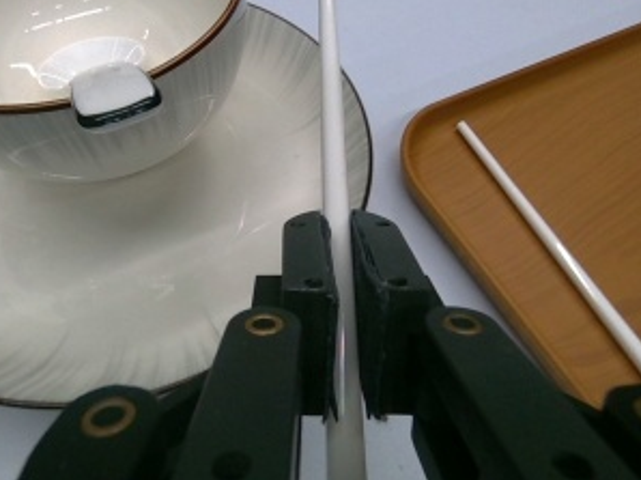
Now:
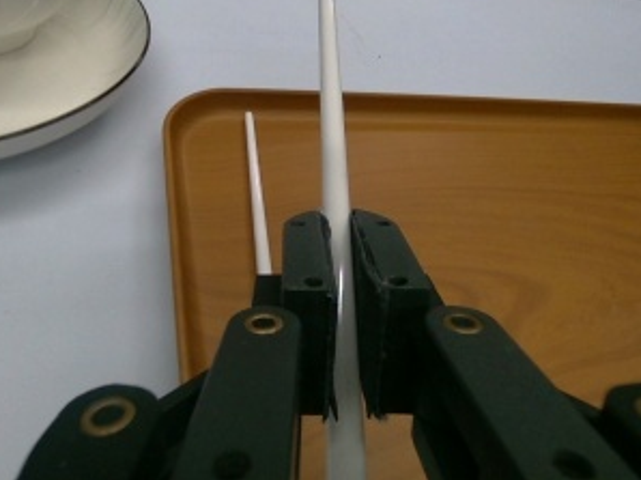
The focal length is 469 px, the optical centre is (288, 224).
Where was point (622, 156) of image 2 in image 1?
out of view
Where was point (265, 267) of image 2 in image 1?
[607, 309]
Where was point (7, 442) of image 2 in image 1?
out of view
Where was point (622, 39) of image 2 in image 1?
out of view
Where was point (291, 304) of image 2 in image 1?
on the gripper
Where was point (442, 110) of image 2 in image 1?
[634, 40]
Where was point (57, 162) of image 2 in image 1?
hidden
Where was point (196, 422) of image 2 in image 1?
on the gripper
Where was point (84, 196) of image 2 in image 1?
hidden
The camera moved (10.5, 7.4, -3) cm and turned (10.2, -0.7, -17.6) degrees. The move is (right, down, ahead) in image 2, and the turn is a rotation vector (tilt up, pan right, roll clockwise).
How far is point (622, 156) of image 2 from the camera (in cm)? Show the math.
Match in image 1: out of view, so can't triangulate
Estimated depth ≈ 29.2 cm
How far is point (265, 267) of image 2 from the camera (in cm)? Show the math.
Match in image 1: (607, 309)
Lens distortion: small
Without the rotation = (607, 309) rotated by (-10.2, 0.7, 17.6) degrees = (581, 502)
Disparity in x = 581 − 265 = 316 px
Pixels from centre = 581 − 288 = 293 px
Depth = (focal length × move right − pixels from centre × move ahead) ÷ disparity = (469 × 10.5 − 293 × (-3)) ÷ 316 = (4924.5 − (-879)) ÷ 316 = 5803.5 ÷ 316 = 18.4 cm
